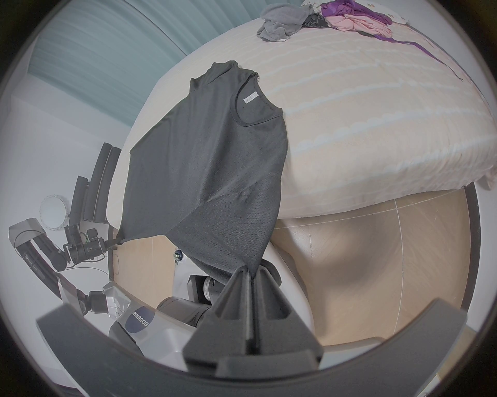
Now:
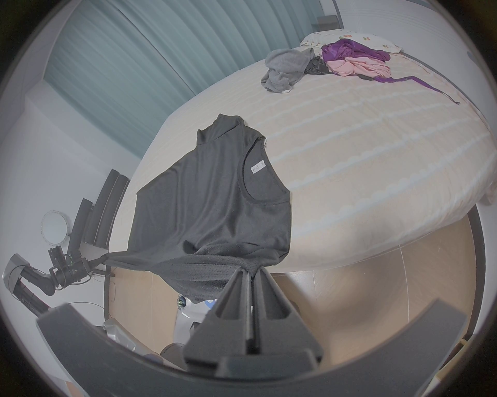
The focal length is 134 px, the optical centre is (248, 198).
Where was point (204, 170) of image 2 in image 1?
[196, 112]
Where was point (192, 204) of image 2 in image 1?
[184, 144]
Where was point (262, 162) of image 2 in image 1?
[254, 93]
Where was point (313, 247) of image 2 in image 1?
[308, 166]
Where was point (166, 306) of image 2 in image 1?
[166, 267]
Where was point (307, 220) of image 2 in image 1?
[300, 139]
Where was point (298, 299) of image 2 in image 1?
[293, 252]
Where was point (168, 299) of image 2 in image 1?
[168, 260]
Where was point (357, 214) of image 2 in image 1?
[352, 135]
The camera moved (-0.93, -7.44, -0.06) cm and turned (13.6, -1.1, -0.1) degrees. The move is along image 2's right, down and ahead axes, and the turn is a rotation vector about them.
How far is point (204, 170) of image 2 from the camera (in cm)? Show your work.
Match in image 1: (196, 112)
Lens distortion: too large to triangulate
Estimated depth ≈ 35.6 cm
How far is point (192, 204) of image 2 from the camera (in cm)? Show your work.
Match in image 1: (184, 144)
Lens distortion: too large to triangulate
Estimated depth ≈ 31.9 cm
